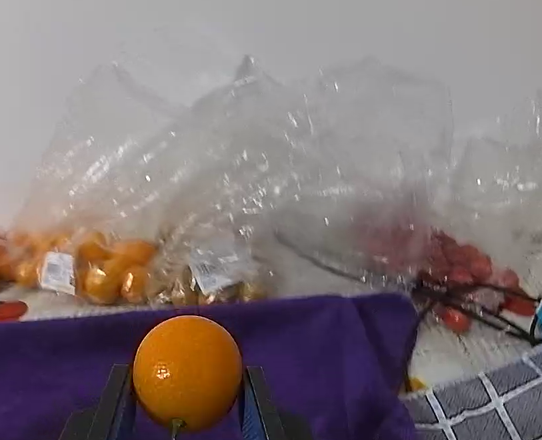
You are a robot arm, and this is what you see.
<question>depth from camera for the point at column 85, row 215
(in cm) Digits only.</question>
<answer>36.4</answer>
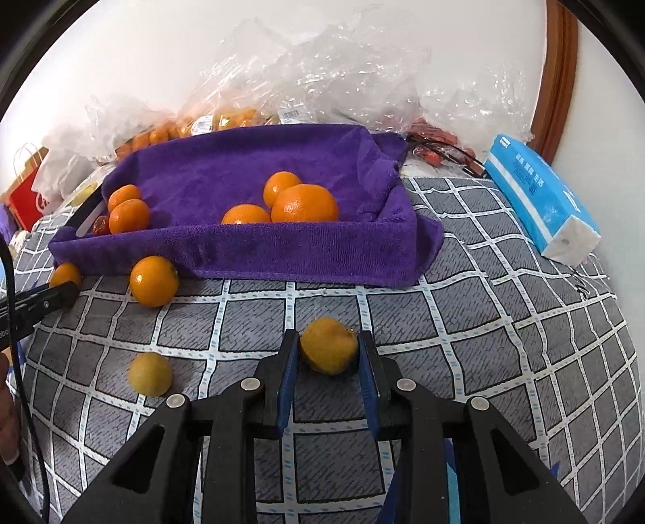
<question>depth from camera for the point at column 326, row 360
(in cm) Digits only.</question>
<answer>10.3</answer>
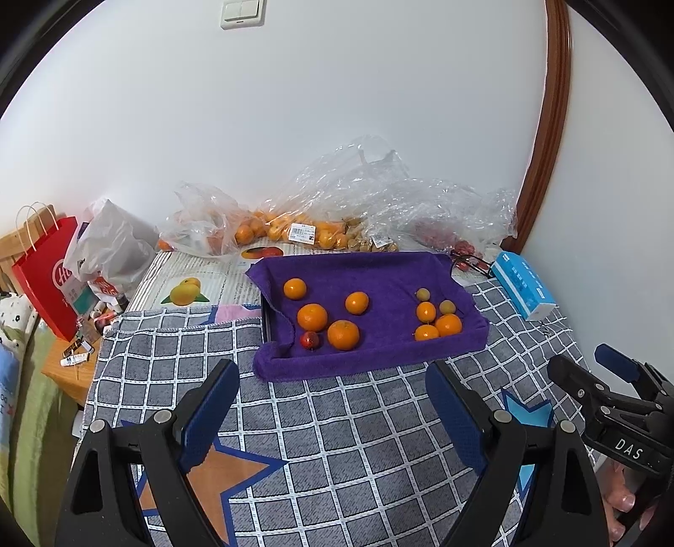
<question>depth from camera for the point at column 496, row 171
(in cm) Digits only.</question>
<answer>54.5</answer>
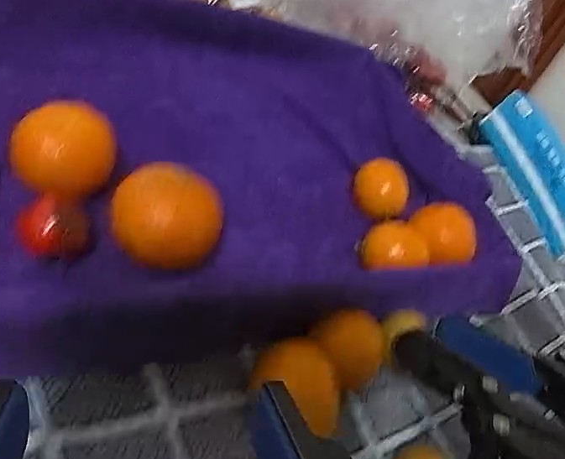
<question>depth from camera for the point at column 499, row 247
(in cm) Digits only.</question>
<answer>30.7</answer>
